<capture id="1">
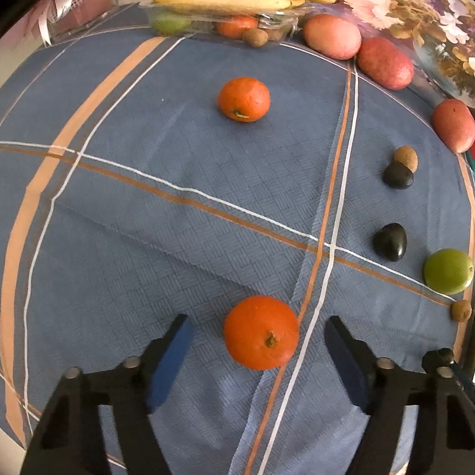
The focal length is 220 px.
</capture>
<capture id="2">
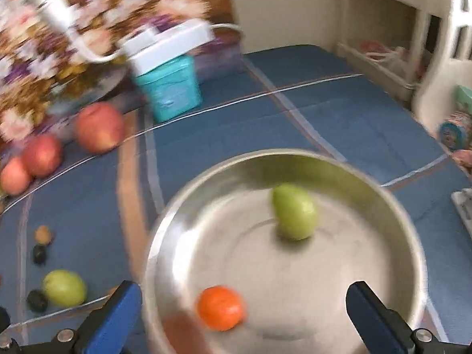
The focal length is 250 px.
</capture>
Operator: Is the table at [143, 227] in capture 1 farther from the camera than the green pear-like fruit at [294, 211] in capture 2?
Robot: No
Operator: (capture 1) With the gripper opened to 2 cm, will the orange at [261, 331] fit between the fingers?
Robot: No
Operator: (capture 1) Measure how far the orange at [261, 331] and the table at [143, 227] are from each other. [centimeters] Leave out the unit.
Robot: 9.1
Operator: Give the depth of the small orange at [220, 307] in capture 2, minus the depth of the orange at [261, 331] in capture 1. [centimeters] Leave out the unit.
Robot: 7.4
